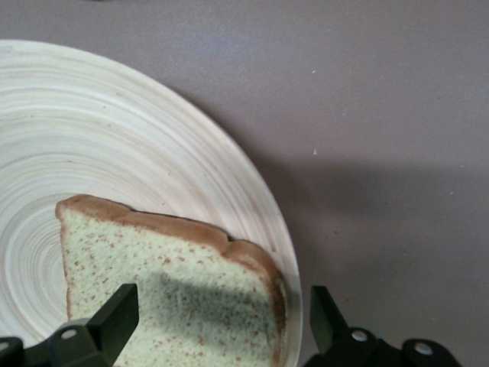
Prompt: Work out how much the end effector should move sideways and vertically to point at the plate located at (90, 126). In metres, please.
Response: Adjust 0.078 meters to the left and 0.092 meters up.

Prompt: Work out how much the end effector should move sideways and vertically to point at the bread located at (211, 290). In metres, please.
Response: Adjust 0.008 meters to the left and 0.005 meters up.

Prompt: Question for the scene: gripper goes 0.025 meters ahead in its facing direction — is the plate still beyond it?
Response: No

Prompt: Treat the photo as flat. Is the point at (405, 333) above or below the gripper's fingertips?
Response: In the photo, the point at (405, 333) is below the gripper's fingertips.

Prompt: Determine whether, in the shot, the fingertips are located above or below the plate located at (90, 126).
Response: The fingertips appear below the plate located at (90, 126) in the shot.

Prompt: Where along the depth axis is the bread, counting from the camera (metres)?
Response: It's roughly 0.155 meters from the lens.

